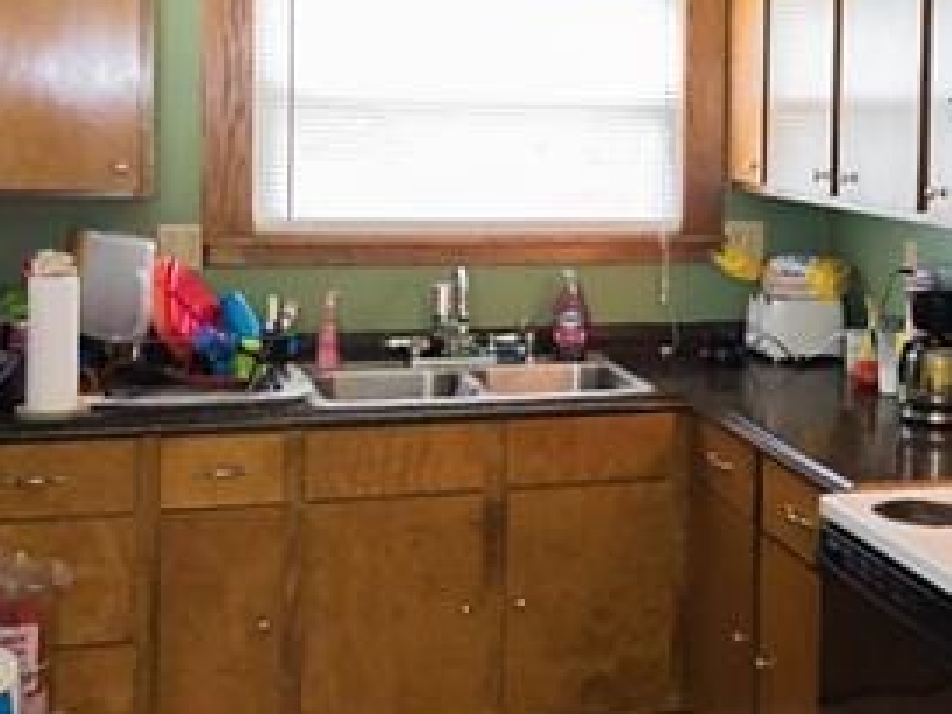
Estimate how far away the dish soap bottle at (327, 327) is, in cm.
393.0
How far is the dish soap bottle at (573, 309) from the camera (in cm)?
414.8
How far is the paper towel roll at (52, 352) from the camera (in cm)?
327.0
